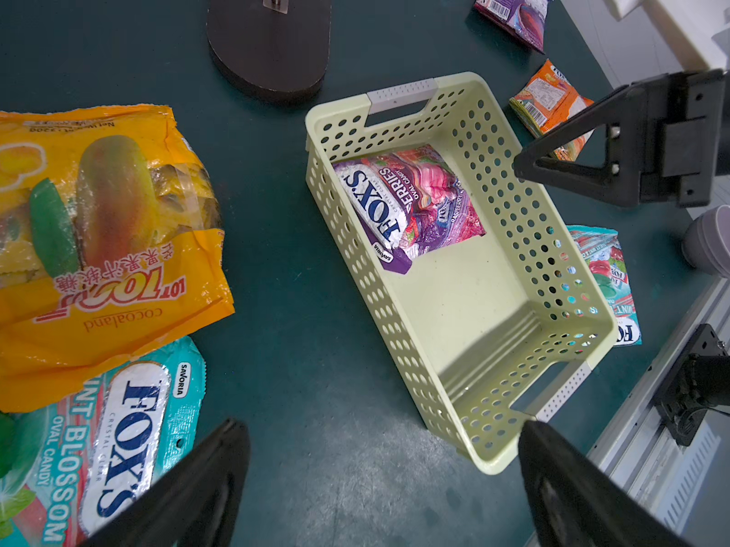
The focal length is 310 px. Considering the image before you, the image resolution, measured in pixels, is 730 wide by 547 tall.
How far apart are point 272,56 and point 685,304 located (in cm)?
67.8

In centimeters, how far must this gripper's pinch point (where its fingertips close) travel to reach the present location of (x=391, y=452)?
21.1

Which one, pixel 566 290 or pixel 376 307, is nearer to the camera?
pixel 376 307

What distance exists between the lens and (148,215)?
0.218 m

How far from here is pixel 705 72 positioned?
0.146m

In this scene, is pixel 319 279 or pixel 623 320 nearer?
pixel 319 279

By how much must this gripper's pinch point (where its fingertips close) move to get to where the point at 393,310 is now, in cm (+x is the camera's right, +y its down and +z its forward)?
(1.7, -2.1, 14.7)

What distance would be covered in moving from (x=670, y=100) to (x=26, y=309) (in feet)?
1.324

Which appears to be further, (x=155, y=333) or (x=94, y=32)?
(x=94, y=32)

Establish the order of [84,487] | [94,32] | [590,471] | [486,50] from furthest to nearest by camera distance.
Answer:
1. [486,50]
2. [94,32]
3. [84,487]
4. [590,471]

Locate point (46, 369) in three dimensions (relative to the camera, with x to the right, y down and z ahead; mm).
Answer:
(-182, 52, 190)

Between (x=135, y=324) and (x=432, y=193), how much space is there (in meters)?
0.248

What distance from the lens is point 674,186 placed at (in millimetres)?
173

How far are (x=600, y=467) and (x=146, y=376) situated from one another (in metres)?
0.462

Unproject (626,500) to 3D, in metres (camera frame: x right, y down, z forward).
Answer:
(0.054, 0.044, 0.061)

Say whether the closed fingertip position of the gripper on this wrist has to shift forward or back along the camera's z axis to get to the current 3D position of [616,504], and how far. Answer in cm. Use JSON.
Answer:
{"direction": "back", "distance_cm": 3.7}

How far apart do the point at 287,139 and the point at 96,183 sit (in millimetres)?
161

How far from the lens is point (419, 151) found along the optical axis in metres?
0.314

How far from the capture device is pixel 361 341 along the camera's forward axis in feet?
0.960

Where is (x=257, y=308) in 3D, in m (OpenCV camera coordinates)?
(-0.091, 0.028, 0.272)

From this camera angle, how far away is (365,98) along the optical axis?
25.1cm

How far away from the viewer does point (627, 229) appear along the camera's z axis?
45.7cm

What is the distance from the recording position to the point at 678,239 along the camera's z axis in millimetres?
497

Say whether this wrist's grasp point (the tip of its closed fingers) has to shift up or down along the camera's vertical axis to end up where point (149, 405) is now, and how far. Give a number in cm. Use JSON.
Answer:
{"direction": "down", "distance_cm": 3.6}

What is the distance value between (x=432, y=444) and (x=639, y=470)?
29.0 centimetres

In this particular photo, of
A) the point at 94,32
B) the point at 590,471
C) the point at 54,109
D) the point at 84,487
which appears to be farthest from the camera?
the point at 94,32

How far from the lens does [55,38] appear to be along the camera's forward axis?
0.270m
